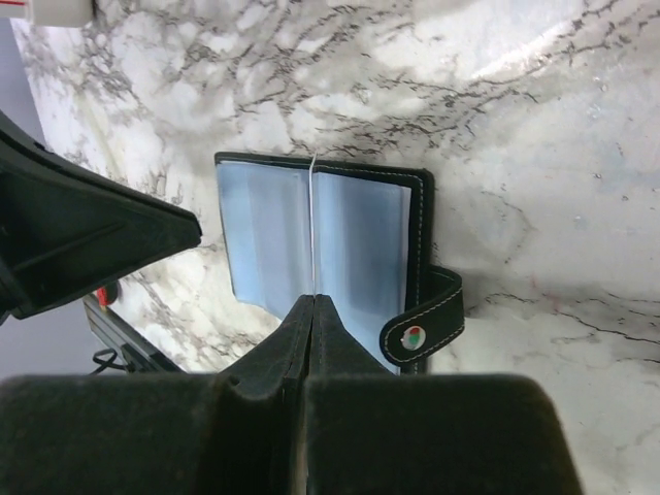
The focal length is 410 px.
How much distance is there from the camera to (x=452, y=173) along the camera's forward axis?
15.7 centimetres

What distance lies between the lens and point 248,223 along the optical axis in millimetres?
250

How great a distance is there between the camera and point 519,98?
133 millimetres

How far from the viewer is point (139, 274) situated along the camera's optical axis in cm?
46.3

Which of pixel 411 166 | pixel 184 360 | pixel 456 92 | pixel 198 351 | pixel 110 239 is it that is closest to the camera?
pixel 456 92

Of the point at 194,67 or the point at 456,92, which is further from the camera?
the point at 194,67

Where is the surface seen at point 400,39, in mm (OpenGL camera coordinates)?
(26, 82, -156)

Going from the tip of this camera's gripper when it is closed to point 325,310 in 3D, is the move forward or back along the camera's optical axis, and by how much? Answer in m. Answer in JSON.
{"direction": "back", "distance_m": 0.027}

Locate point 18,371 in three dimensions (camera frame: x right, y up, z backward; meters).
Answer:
(-0.537, -0.208, -0.683)

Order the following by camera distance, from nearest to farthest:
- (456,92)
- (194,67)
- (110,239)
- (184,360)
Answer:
(456,92)
(110,239)
(194,67)
(184,360)

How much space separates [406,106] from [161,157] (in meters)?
0.243

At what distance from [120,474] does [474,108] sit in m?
0.148

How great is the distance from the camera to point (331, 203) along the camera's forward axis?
19.6 cm

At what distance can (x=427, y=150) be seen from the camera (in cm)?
16.2

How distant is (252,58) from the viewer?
0.219m

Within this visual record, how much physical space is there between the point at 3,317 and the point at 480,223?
206mm

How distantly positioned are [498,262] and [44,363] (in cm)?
82.0

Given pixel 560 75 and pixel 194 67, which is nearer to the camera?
pixel 560 75

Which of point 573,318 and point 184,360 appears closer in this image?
point 573,318

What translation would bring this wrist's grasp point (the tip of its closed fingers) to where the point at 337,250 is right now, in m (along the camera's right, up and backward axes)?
(0.009, 0.019, -0.051)

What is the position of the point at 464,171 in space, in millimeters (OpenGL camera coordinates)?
(50, 30, -153)

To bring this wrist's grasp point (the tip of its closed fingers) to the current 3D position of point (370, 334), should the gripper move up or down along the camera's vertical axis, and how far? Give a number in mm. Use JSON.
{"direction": "down", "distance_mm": 23}

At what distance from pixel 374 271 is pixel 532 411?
0.155 m

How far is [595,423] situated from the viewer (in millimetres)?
146

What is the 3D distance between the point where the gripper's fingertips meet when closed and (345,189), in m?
0.062

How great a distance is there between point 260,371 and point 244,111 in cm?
19.4

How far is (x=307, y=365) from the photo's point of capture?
84 millimetres
